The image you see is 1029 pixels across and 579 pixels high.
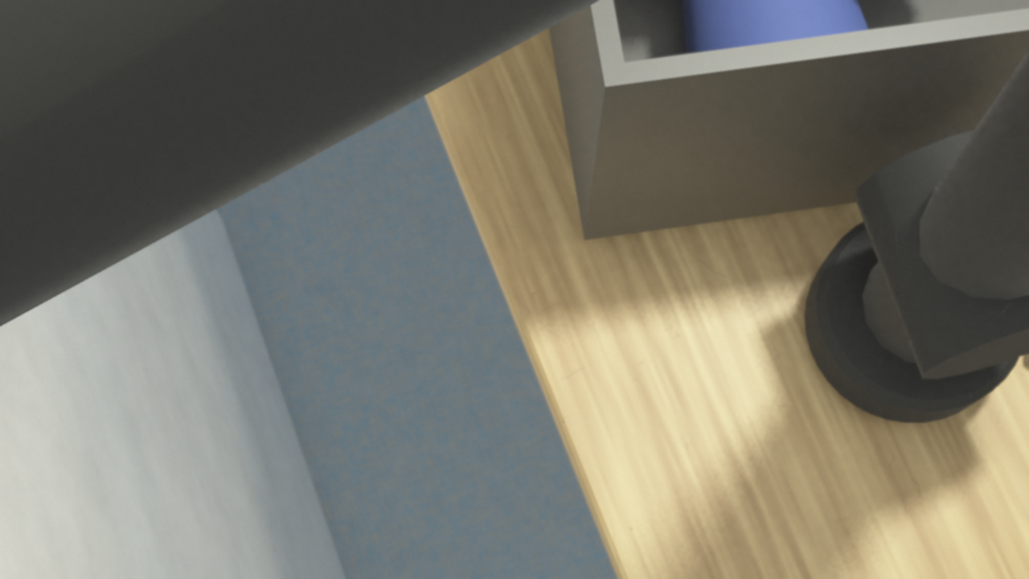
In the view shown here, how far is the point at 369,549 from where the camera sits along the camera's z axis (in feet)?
4.977

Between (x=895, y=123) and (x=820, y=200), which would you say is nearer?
(x=895, y=123)

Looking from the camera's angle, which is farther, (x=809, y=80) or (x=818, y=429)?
(x=818, y=429)

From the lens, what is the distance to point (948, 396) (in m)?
0.588

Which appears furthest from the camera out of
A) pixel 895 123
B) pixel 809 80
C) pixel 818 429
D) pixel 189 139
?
pixel 818 429

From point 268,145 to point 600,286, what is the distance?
466 millimetres

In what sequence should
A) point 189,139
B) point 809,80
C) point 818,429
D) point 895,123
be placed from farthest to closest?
point 818,429
point 895,123
point 809,80
point 189,139

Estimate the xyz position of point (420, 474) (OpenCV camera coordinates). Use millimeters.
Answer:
(-105, 207, 1540)

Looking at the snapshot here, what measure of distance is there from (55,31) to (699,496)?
1.581 ft

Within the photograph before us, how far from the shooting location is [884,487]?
0.614 meters

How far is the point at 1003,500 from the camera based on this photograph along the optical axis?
61.3 centimetres

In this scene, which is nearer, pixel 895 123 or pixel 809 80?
pixel 809 80

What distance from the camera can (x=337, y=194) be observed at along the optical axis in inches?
64.40

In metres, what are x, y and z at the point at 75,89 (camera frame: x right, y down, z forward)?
(-0.055, -0.025, 0.172)

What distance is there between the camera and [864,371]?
0.592 meters

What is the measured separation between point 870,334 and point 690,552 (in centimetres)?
12.4

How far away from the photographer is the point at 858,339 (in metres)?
0.596

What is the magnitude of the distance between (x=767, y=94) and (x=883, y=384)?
15.3 centimetres

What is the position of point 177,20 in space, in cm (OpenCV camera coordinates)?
(-4.1, -3.2, 16.5)

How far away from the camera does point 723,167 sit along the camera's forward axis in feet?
1.900

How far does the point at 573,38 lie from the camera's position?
0.567 metres

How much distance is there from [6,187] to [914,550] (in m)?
0.506

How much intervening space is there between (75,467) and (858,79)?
13.49 inches
